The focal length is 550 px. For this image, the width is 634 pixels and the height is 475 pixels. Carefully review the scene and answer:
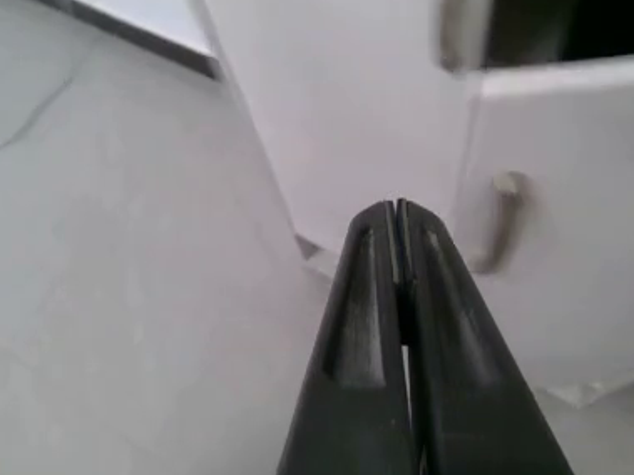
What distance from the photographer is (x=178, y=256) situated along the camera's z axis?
1.265m

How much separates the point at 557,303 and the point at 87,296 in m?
1.041

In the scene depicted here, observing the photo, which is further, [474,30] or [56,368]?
[56,368]

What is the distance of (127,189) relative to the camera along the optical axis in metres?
1.384

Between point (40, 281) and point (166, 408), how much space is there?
462 mm

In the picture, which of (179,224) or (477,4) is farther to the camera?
(179,224)

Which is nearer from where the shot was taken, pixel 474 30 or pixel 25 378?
pixel 474 30

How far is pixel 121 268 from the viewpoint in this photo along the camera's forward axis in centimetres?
128.1

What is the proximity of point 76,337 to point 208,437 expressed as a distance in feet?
1.273

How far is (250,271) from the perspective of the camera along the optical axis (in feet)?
3.972

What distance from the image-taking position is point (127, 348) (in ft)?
3.860

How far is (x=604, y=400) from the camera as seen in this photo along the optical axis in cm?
95.3

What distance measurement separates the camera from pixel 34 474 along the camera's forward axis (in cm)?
109.1

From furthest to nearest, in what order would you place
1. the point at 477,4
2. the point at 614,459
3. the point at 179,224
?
the point at 179,224
the point at 614,459
the point at 477,4

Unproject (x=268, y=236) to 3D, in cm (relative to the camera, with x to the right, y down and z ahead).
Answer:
(-10.5, -0.1, 124.5)

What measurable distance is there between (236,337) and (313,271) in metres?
0.210

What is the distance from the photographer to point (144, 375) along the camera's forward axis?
1.140 metres

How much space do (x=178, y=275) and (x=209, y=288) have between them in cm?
8.6

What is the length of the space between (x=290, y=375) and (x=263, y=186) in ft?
1.483

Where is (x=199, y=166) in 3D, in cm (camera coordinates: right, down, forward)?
(-28.2, -17.3, 137.0)

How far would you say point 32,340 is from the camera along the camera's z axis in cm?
123.2

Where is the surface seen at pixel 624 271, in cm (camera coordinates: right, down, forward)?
(26.2, 2.9, 44.4)

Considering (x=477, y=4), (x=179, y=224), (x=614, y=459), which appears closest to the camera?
(x=477, y=4)
